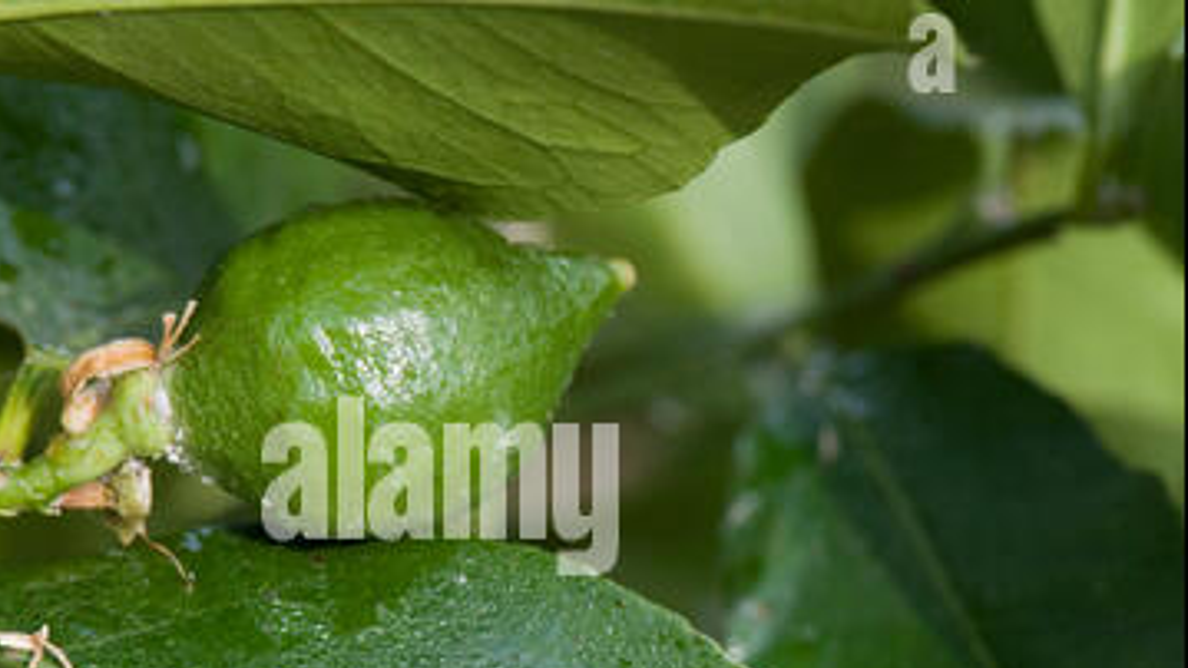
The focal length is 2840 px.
how wide the unripe lemon is in centimeters? Digits only. 2.0
What is the real-world size of the unripe lemon at its longest in centimeters? Digits only. 3.6
